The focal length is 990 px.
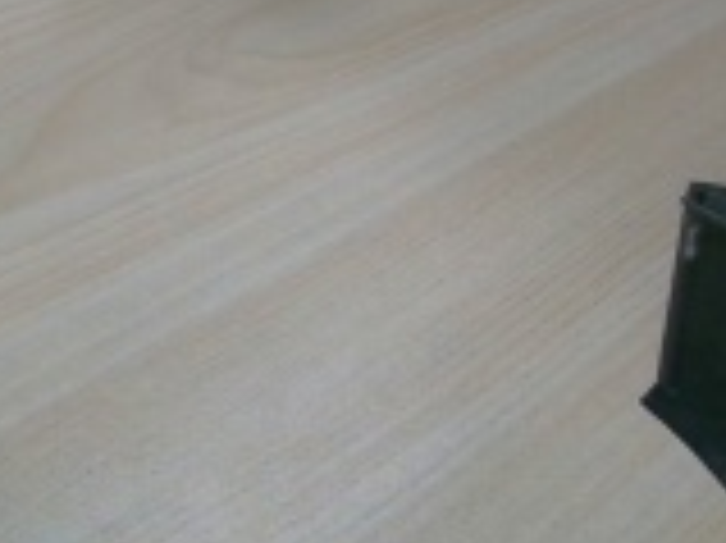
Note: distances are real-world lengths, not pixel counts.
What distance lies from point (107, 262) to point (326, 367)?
5.0cm

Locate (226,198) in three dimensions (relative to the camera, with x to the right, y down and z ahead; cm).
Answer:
(-3.1, -1.6, 21.8)

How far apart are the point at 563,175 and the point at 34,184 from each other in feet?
0.402

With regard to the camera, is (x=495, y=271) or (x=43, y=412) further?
(x=495, y=271)

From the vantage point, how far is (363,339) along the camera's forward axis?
0.647 ft

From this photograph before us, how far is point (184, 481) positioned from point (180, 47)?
126 mm

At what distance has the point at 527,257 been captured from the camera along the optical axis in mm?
220

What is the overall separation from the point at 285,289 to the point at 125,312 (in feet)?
0.107

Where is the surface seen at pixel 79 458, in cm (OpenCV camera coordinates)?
(-4.9, 3.2, 16.9)

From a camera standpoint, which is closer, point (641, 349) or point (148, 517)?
point (148, 517)

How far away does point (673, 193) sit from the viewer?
9.52 inches

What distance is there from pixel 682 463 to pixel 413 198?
7.6 cm

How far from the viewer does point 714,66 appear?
0.281 m

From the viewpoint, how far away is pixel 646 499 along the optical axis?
185 millimetres

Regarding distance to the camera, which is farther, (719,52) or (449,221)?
(719,52)

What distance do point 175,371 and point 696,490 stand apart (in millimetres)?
93

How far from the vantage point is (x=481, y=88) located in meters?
0.260

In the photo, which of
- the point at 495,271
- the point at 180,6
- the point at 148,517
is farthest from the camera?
the point at 180,6

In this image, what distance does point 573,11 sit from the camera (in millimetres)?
292

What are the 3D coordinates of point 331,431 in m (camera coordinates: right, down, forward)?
(-0.006, 0.028, 0.182)

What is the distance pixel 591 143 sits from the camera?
251 mm

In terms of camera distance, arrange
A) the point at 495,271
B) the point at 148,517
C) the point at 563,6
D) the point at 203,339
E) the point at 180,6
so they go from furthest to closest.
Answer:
the point at 563,6, the point at 180,6, the point at 495,271, the point at 203,339, the point at 148,517

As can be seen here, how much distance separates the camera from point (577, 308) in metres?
0.213
